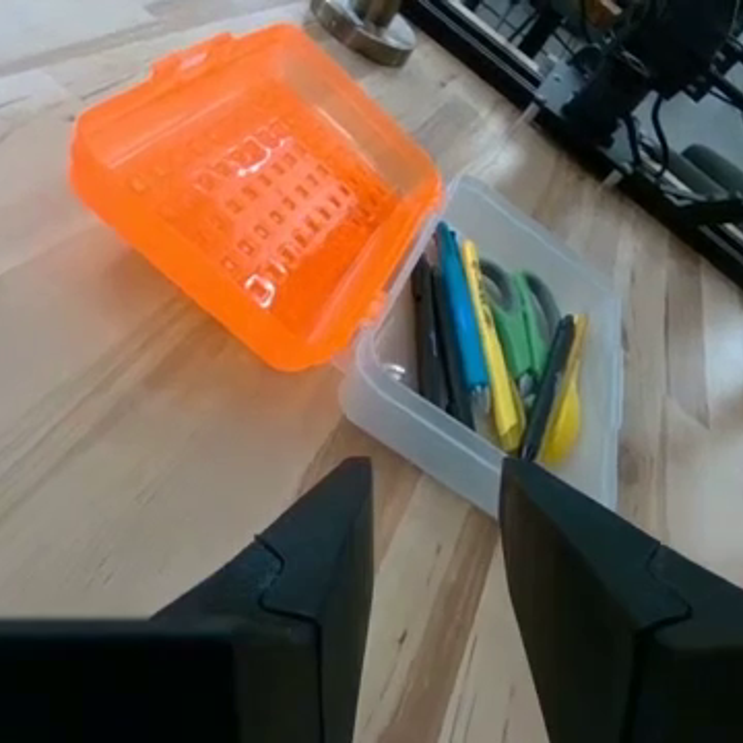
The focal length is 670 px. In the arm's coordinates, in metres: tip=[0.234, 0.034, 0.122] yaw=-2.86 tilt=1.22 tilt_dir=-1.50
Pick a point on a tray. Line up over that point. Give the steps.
Tray: pixel (595, 409)
Going straight down, the gripper lands at: (191, 742)
Gap right in the image ≈ 0.191 m
Gap up in the image ≈ 0.205 m
Image right, in the arm's axes = (cos(yaw), sin(yaw)) = (cos(-2.86), sin(-2.86)) = (-0.961, -0.278)
Image up, in the arm's axes = (-sin(yaw), cos(yaw)) = (0.278, -0.961)
Move = gap right × image right + gap up × image up = 0.191 × (-0.961, -0.278) + 0.205 × (0.278, -0.961) = (-0.127, -0.250) m
Goal = tip + move = (0.234, 0.034) + (-0.127, -0.250) = (0.107, -0.216) m
Length of the move = √((-0.127)² + (-0.250)²) = 0.280 m
Already lined up (within 0.02 m)? 0.280 ≥ 0.02, so no
